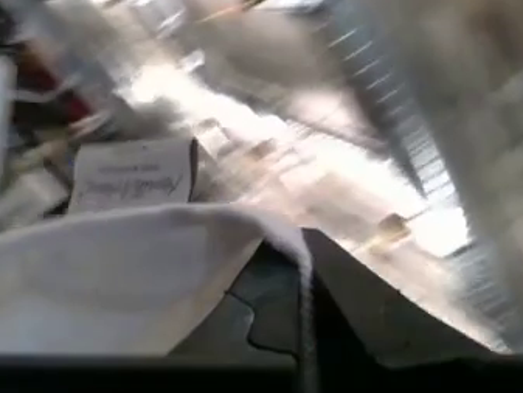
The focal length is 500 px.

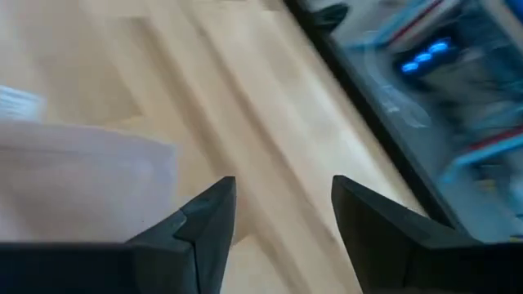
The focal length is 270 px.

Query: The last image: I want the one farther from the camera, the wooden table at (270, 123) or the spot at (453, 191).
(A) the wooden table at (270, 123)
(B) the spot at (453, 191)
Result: B
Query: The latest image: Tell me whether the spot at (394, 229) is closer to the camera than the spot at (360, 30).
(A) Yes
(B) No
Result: A
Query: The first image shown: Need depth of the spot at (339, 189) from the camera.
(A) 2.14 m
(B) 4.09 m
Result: B
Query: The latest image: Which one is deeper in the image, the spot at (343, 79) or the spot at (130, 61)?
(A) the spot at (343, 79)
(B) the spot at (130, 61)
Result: A
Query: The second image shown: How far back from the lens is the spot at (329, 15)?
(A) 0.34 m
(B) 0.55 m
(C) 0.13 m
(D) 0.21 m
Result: A
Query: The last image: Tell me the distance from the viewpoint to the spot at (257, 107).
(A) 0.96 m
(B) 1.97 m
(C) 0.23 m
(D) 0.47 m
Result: C
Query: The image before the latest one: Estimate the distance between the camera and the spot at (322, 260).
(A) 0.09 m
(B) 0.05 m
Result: A
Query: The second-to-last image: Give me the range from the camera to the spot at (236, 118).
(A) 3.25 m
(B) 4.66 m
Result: B
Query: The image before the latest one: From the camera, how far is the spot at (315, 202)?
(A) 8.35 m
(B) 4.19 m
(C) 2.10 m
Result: B
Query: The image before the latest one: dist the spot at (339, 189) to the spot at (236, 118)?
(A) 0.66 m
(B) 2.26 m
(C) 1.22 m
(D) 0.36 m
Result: C
